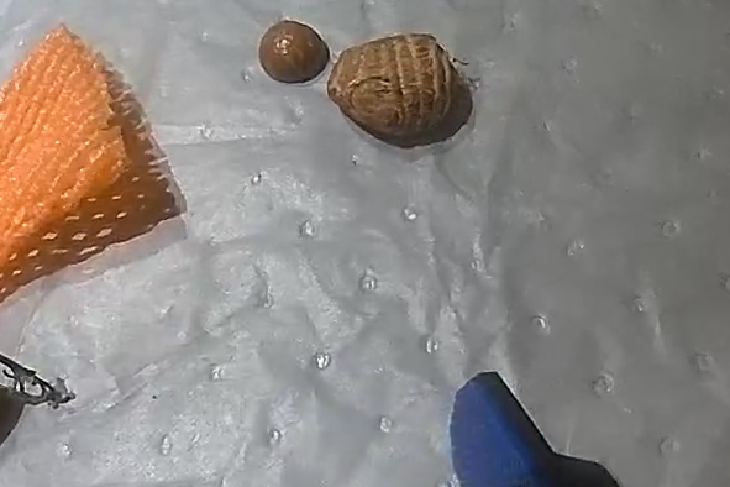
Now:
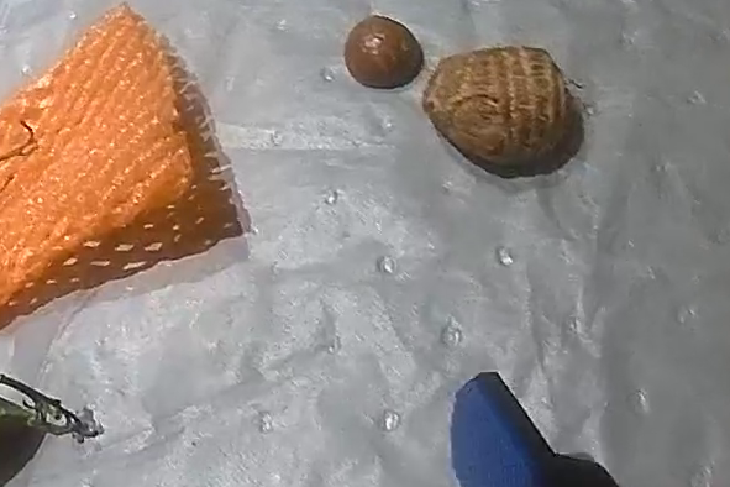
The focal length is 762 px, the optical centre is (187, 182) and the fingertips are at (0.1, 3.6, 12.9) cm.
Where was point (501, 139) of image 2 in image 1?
[395, 112]
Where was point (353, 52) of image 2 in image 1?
[267, 53]
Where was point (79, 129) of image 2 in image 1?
[31, 135]
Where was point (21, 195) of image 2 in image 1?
out of view
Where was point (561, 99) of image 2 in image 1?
[446, 75]
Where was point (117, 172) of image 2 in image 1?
[63, 162]
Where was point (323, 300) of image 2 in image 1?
[255, 265]
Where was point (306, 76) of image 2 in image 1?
[229, 78]
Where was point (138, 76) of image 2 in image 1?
[78, 84]
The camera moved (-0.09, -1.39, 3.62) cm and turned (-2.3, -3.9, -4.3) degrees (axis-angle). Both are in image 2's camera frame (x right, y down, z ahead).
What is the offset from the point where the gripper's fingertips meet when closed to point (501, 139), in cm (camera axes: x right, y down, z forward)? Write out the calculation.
Match in image 1: (395, 112)
Lens distortion: too large to triangulate
Depth: about 19.3 cm
Right of the camera: about 8.5 cm
Down from the camera: about -1.2 cm
Offset = (right, down, depth) - fingertips = (8.5, -1.2, 19.3) - (0.1, 3.6, 12.9) = (8.4, -4.8, 6.4) cm
Is that point where the fingertips would close? no
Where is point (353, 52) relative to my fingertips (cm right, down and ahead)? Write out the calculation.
Match in image 1: (267, 53)
Lens distortion: too large to triangulate
Depth: about 23.6 cm
Right of the camera: about 5.3 cm
Down from the camera: about -4.1 cm
Offset = (right, down, depth) - fingertips = (5.3, -4.1, 23.6) - (0.1, 3.6, 12.9) = (5.2, -7.7, 10.7) cm
Is that point where the fingertips would close? no
